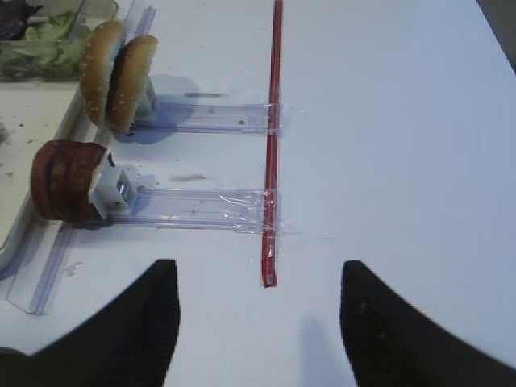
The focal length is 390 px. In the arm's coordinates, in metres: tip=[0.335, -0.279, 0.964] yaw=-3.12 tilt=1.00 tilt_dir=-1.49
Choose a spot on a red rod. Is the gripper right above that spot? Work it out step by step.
Red rod: at (269, 246)
Going straight down, the gripper lands at: (280, 383)
Gap right in the picture ~ -0.006 m
Gap up in the picture ~ 0.099 m
Picture right, in the arm's axes = (cos(yaw), sin(yaw)) = (cos(-3.12), sin(-3.12)) = (-1.000, -0.022)
Picture up, in the arm's axes = (-sin(yaw), cos(yaw)) = (0.022, -1.000)
Move = gap right * picture right + gap up * picture up = -0.006 * (-1.000, -0.022) + 0.099 * (0.022, -1.000) = (0.008, -0.099) m
Goal = tip + move = (0.335, -0.279) + (0.008, -0.099) = (0.343, -0.378) m
Length of the move = sqrt(0.008**2 + (-0.099)**2) = 0.099 m
Lined up (within 0.02 m)? 0.099 >= 0.02, so no
